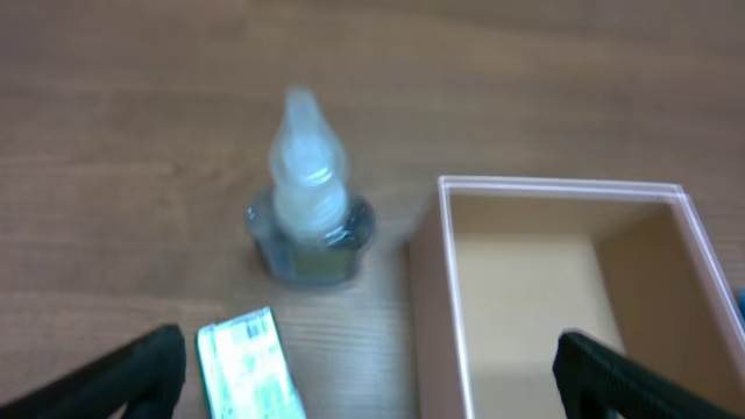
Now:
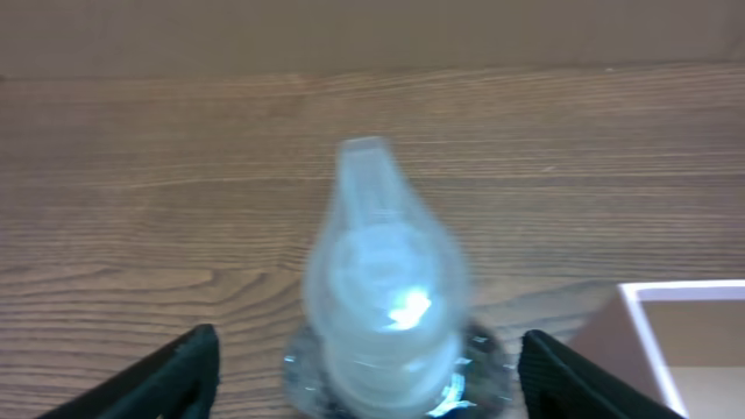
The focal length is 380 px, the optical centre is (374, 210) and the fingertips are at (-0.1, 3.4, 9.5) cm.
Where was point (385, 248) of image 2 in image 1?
[309, 146]
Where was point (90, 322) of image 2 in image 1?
[73, 199]
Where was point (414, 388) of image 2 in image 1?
[323, 213]
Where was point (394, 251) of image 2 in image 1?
[313, 147]
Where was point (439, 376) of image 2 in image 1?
[335, 211]
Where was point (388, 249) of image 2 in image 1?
[311, 146]
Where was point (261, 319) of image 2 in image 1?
[215, 203]
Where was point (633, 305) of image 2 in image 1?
[442, 190]
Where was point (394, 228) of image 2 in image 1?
[313, 137]
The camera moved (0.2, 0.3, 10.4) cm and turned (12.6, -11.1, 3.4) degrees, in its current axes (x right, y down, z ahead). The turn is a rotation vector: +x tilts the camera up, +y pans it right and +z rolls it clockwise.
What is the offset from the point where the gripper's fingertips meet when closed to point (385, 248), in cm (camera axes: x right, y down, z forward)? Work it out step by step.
In image 1: (309, 146)
Lens distortion: small
With the camera's turn undone = (309, 146) rotated by (-12.6, 11.1, -3.4) degrees = (383, 232)
Disparity in y = 232 - 248 = -16 px
Pixels from centre = 232 - 210 = 22 px
Depth = (focal length × move down - pixels from centre × move ahead) / disparity = (380 × 0.3 - 22 × 10.4) / (-16) = (114 - 228.8) / (-16) = -114.8 / (-16) = 7.2 cm
Right of the camera = (x - centre x) × depth / focal length = (385 - 374) × 7.2 / 380 = 0.2 cm
Down from the camera = (y - centre y) × depth / focal length = (248 - 210) × 7.2 / 380 = 0.7 cm
From the fingertips = (right, down, depth) - fingertips = (0.2, 0.7, 7.2) - (-0.1, 3.4, 9.5) = (0.3, -2.7, -2.3) cm
Is that point where the fingertips would close? no
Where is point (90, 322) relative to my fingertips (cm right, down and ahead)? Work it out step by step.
In image 1: (73, 199)
Lens distortion: small
With the camera's turn undone = (73, 199) rotated by (-12.6, 11.1, -3.4) degrees = (176, 294)
Disparity in x = 176 - 90 = 86 px
Pixels from centre = 176 - 374 = -198 px
Depth = (focal length × move right - pixels from centre × move ahead) / disparity = (380 × 0.2 - (-198) × 10.4) / 86 = (76 - (-2059.2)) / 86 = 2135.2 / 86 = 24.8 cm
Right of the camera ≈ -18.8 cm
Down from the camera ≈ 7.5 cm
From the fingertips = (right, down, depth) - fingertips = (-18.8, 7.5, 24.8) - (-0.1, 3.4, 9.5) = (-18.7, 4.1, 15.3) cm
Is that point where the fingertips would close? no
